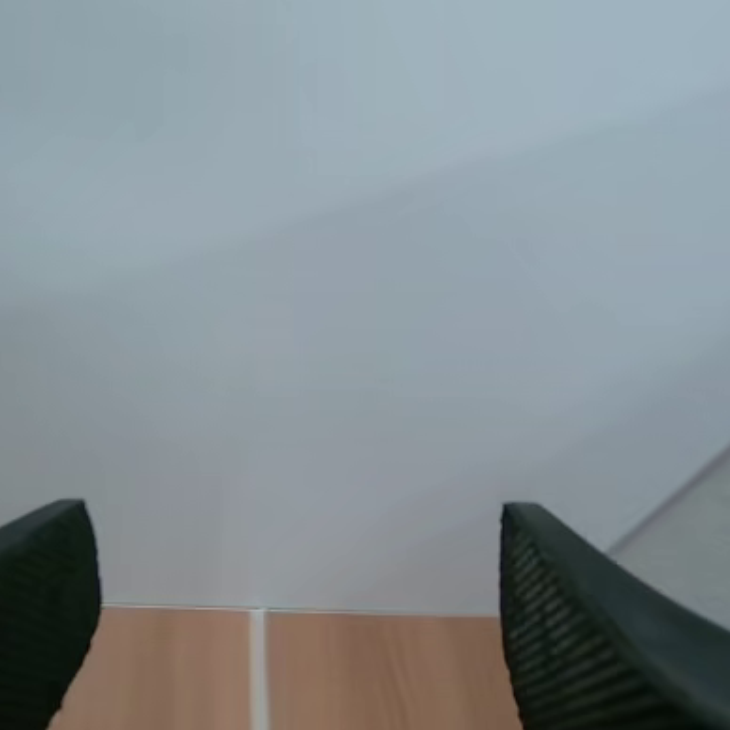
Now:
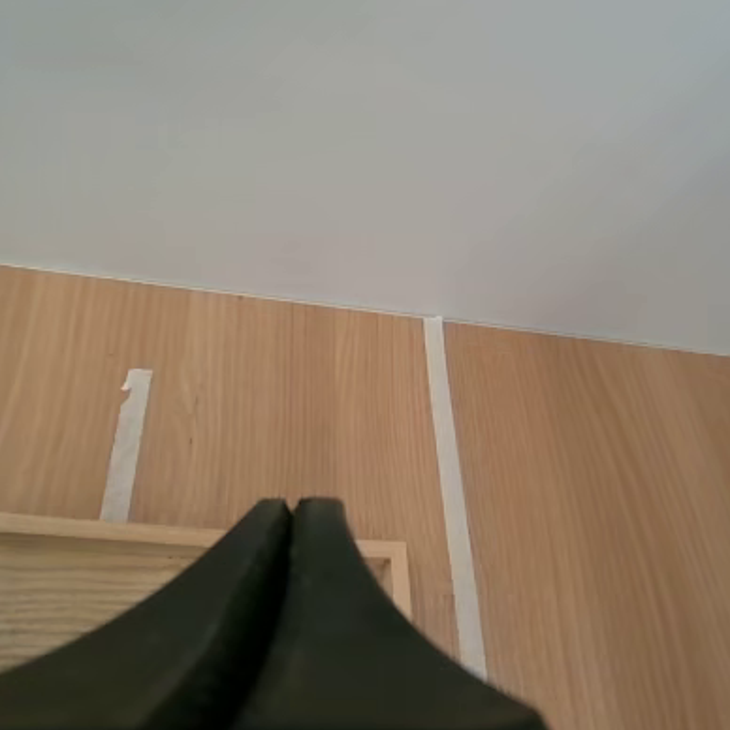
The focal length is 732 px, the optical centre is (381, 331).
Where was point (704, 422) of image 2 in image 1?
[465, 686]
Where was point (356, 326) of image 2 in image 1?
[196, 629]
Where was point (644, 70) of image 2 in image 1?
[391, 492]
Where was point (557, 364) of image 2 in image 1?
[355, 646]
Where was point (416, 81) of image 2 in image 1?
[234, 503]
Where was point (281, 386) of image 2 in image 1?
[132, 695]
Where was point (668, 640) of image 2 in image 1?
out of view
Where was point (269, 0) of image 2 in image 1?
[127, 474]
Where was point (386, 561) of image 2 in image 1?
out of view
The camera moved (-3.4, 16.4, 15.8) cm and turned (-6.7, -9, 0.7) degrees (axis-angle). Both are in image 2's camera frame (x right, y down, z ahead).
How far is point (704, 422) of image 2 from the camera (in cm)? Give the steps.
In image 1: (465, 686)
Lens distortion: small
With the camera's turn undone = (465, 686) rotated by (6.7, 9, -0.7) degrees = (581, 593)
Shift in y = 593 - 422 = 171 px
Pixels from centre = 593 - 331 = 262 px
Depth = (focal length · move down - pixels from centre · move ahead) / shift = (732 · 16.4 - 262 · 15.8) / 171 = (12004.8 - 4139.6) / 171 = 7865.2 / 171 = 46.0 cm
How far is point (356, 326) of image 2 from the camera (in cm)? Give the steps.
In image 1: (196, 629)
Lens distortion: small
With the camera's turn undone = (196, 629) rotated by (6.7, 9, -0.7) degrees = (322, 528)
Shift in y = 528 - 326 = 202 px
Pixels from centre = 528 - 331 = 197 px
Depth = (focal length · move down - pixels from centre · move ahead) / shift = (732 · 16.4 - 197 · 15.8) / 202 = (12004.8 - 3112.6) / 202 = 8892.2 / 202 = 44.0 cm
